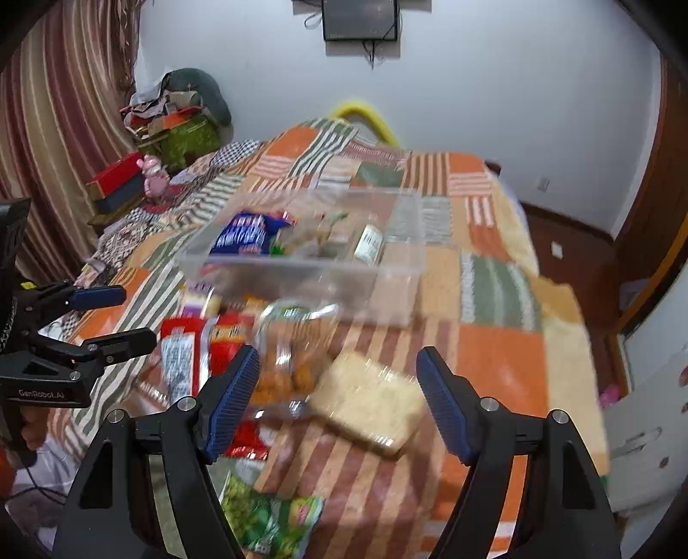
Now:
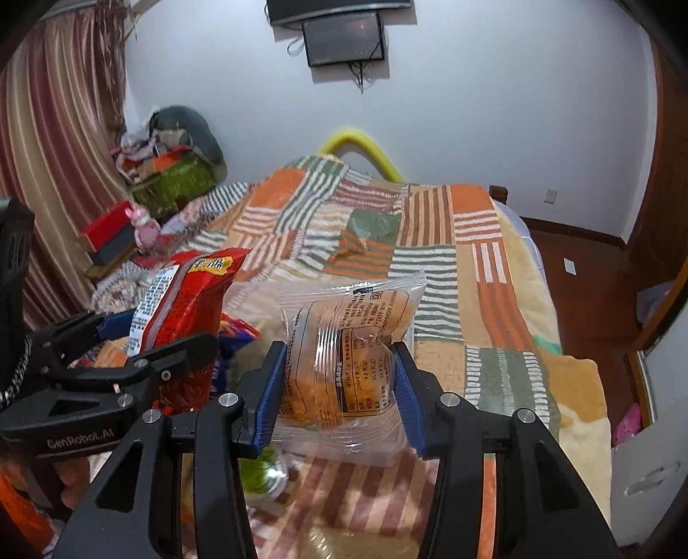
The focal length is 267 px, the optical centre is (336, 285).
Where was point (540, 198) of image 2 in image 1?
[533, 184]
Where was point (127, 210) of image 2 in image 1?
[138, 160]
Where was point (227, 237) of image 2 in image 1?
[244, 178]
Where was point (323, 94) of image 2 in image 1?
[335, 67]
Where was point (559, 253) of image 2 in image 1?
[547, 236]
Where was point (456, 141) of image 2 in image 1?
[457, 122]
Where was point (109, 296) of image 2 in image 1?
[118, 238]
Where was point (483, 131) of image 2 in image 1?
[483, 115]
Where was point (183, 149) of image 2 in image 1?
[193, 110]
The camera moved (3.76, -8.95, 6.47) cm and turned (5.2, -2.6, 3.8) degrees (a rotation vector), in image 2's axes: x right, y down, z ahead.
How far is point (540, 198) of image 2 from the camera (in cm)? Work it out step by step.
Match in image 1: (533, 184)
Lens distortion: too large to triangulate
Depth ≈ 122.2 cm
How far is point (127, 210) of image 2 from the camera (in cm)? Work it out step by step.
Match in image 1: (138, 160)
Lens distortion: too large to triangulate
Depth ≈ 86.0 cm
